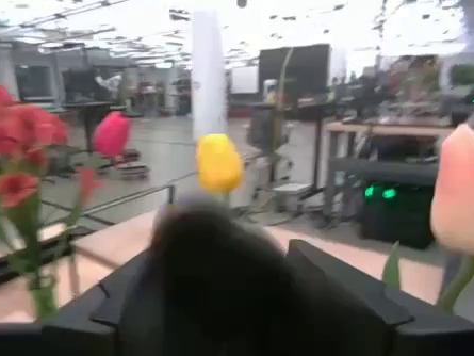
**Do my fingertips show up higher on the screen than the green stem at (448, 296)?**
Yes

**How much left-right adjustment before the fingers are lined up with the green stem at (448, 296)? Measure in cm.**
9.1 centimeters right

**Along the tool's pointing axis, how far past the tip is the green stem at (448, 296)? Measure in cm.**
Approximately 1.9 centimeters

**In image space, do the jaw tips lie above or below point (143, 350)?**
Above

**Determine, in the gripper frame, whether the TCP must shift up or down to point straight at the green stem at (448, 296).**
Down

